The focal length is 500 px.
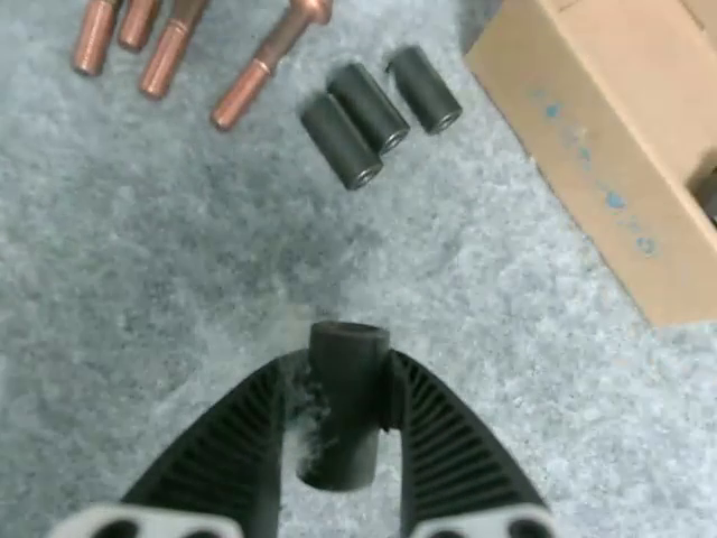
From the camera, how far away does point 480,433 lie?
9.6cm

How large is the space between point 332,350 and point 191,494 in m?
0.038

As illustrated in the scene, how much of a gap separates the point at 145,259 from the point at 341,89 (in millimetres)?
99

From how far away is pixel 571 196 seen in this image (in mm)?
227

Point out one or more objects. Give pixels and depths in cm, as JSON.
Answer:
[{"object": "dark sleeve", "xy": [342, 409], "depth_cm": 10.6}]

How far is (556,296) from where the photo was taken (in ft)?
0.722

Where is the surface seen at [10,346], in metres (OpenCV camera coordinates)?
(-0.115, 0.025, 0.161)

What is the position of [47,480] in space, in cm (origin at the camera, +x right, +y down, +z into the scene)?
(-10.0, 6.5, 15.5)

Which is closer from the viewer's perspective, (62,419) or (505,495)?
(505,495)

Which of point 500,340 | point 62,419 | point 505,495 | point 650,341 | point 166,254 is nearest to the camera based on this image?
point 505,495

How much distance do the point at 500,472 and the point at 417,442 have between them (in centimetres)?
1.7

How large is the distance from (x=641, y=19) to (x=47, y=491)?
0.341 metres

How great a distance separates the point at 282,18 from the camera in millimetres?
209

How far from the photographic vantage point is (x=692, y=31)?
28.3 centimetres

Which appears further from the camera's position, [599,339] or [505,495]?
[599,339]

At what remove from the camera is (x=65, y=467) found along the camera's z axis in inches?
6.19

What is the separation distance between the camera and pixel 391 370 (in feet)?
0.379

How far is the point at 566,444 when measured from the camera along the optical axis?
8.06 inches
